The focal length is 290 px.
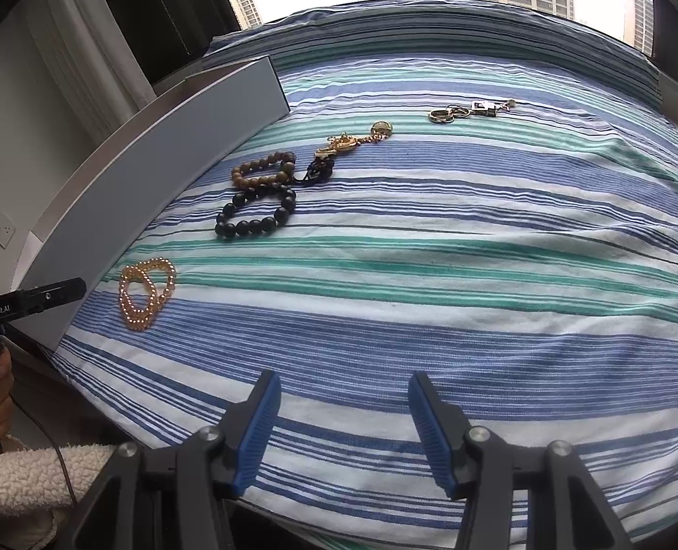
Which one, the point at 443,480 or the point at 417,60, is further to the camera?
the point at 417,60

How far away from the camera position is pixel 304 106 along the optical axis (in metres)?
0.381

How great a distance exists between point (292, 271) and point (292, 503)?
5.95 inches

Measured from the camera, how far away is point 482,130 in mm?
262

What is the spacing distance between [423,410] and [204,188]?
32.9 centimetres

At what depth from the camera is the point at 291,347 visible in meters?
0.173

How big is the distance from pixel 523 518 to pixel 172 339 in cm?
26.2

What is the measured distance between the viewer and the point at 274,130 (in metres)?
0.355

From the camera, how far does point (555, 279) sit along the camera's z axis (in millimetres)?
156

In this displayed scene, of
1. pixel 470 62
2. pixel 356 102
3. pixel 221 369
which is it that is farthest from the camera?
pixel 470 62

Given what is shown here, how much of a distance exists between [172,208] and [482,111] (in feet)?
1.276

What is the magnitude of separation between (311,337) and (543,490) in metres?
0.147

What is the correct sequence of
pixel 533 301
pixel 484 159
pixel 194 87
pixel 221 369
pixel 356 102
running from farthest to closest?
pixel 194 87 > pixel 356 102 > pixel 484 159 > pixel 221 369 > pixel 533 301

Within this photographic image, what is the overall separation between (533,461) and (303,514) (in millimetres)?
120

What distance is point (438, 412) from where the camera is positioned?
0.276ft

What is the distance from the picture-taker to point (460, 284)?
0.171 m

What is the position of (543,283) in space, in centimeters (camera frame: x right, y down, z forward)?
(13.2, 0.3, 15.6)

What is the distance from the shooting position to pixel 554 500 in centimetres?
4.0

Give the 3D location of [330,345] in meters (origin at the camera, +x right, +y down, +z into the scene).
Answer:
(-0.005, 0.042, 0.168)

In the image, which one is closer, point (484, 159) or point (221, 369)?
point (221, 369)

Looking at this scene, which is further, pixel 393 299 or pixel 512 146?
pixel 512 146

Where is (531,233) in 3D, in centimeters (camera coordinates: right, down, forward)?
(13.8, -3.3, 17.8)

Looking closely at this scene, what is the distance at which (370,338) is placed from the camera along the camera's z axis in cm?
16.5
